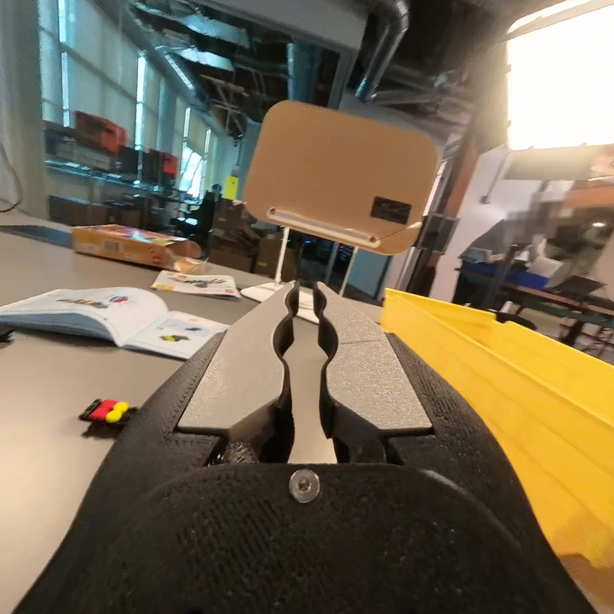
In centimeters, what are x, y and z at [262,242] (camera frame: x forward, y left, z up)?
(291.4, 50.8, 72.9)

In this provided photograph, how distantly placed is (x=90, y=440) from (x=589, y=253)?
6.536 m

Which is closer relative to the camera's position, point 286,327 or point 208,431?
point 208,431

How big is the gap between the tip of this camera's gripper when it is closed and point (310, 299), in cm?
42.5

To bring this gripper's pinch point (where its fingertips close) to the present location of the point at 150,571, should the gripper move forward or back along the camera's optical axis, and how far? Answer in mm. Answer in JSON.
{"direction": "back", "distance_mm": 113}

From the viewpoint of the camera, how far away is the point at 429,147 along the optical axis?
476mm

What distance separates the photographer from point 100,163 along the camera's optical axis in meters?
2.894

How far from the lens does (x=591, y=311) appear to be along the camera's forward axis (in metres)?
2.013

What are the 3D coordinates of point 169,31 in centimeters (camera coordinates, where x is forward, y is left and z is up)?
(322.0, 171.3, 344.8)

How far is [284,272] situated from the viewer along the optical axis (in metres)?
2.965

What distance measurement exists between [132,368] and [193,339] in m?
0.075

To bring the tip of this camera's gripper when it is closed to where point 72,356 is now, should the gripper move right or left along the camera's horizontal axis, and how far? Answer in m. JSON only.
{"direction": "left", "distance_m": 0.206}

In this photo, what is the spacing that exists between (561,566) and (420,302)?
38.5cm

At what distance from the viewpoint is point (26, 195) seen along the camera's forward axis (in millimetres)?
2600

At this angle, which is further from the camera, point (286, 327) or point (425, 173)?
point (425, 173)

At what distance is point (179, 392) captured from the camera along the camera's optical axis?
0.074 meters

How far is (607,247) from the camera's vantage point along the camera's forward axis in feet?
14.719

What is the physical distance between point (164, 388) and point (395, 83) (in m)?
4.181

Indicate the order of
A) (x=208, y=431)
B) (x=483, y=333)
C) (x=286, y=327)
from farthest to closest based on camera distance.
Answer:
(x=483, y=333)
(x=286, y=327)
(x=208, y=431)

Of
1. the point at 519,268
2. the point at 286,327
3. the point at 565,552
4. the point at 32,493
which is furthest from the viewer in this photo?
the point at 519,268

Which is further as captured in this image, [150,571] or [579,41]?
[579,41]

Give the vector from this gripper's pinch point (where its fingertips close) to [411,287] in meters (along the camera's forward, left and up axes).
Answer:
(2.687, -1.148, 0.207)

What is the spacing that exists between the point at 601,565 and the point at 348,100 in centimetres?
420.0

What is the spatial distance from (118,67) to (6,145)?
8.699 ft

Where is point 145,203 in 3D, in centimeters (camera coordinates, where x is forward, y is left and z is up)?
(402.2, 252.4, 161.0)

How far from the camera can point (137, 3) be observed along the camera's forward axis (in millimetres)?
2762

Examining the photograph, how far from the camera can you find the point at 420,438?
6.2cm
